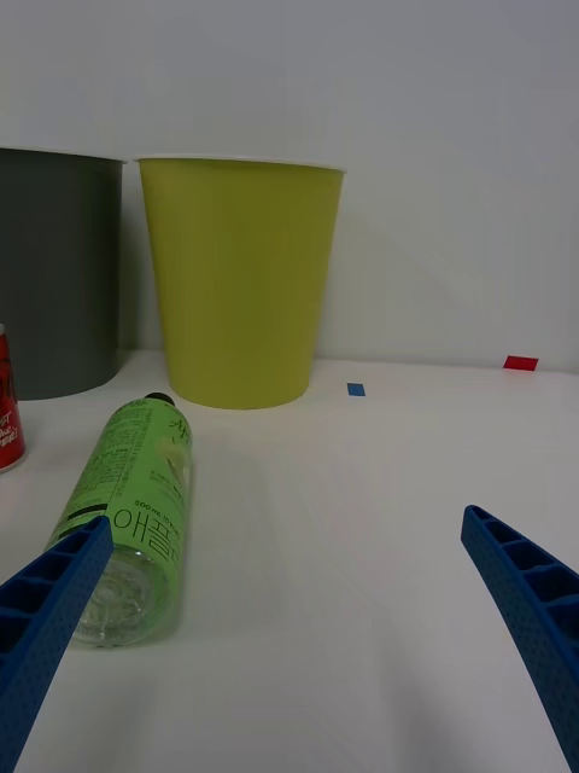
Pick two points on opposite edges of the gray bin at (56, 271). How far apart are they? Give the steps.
True span ≈ 22.8 cm
Edges: (58, 154), (66, 396)
Span in the image = √((66 - 58)² + (396 - 154)²) = 242 px
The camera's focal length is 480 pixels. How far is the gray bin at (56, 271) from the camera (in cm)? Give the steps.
Depth = focal length · true span / span in the image = 480 · 22.8 / 242 = 45.2 cm
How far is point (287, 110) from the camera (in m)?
0.533
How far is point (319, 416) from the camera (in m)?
0.479
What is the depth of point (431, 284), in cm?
61.2
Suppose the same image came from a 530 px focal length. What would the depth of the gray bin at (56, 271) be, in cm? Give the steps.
Depth = focal length · true span / span in the image = 530 · 22.8 / 242 = 49.9 cm
